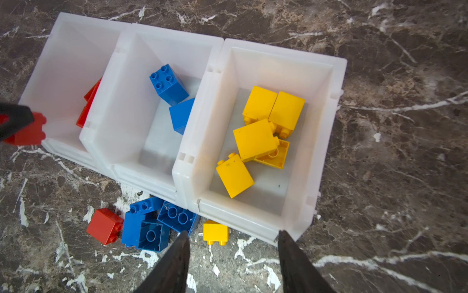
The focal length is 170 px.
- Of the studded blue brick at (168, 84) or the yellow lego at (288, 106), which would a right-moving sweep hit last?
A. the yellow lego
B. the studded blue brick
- A
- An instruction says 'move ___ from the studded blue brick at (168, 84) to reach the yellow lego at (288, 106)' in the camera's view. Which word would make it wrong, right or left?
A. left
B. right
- A
